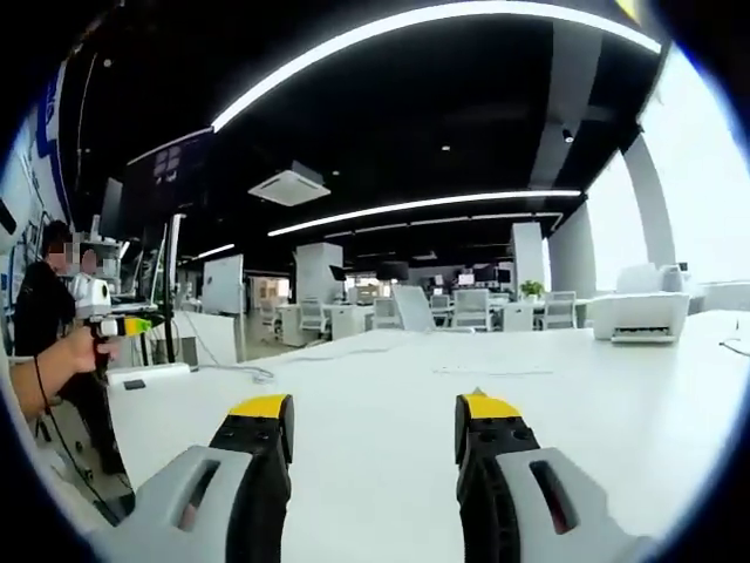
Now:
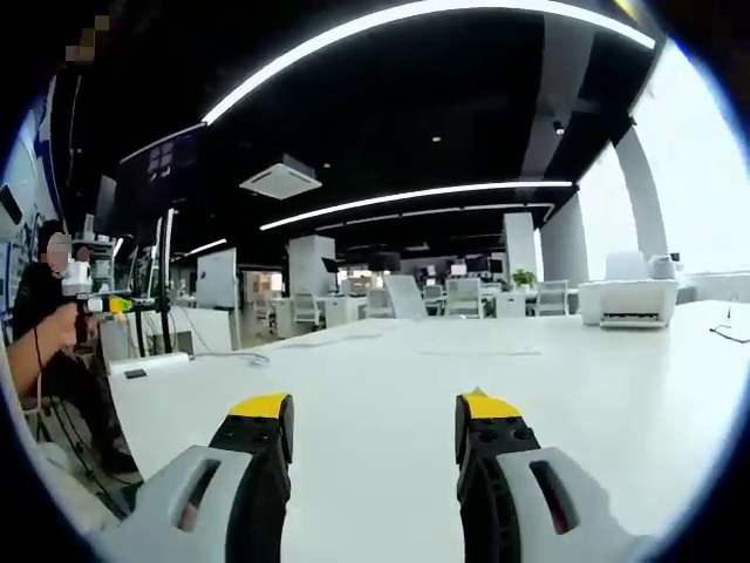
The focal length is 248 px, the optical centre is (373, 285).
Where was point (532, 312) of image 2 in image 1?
[540, 323]
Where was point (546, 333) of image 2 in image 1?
[557, 348]
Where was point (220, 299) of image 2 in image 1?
[226, 305]
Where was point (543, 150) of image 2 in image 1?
[552, 159]
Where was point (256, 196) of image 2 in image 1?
[263, 202]
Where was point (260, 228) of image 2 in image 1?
[268, 234]
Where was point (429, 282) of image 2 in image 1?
[436, 291]
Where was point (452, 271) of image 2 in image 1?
[460, 280]
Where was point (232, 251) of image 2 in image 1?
[239, 257]
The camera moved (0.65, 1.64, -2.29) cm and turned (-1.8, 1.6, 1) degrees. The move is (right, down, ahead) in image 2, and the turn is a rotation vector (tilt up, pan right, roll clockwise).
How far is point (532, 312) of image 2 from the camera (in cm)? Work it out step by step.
Match in image 1: (540, 323)
Lens distortion: too large to triangulate
Depth by eye: about 279.7 cm
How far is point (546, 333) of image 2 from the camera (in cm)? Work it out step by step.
Match in image 1: (557, 348)
Lens distortion: too large to triangulate
Depth by eye: about 61.2 cm
